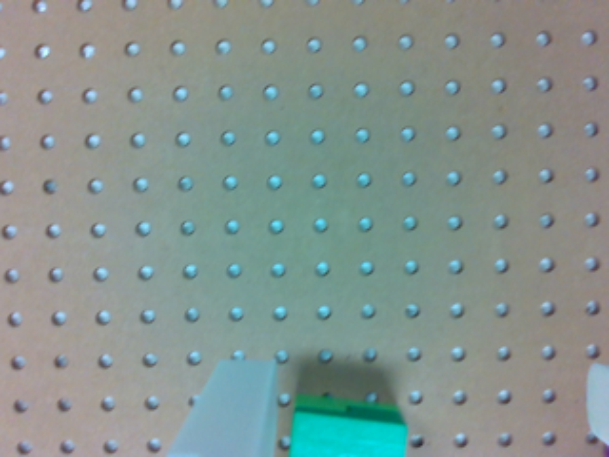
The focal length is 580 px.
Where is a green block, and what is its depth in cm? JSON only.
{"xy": [330, 427], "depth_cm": 30.5}
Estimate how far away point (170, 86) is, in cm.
32.7
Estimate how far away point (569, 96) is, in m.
0.326
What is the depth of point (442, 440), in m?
0.338
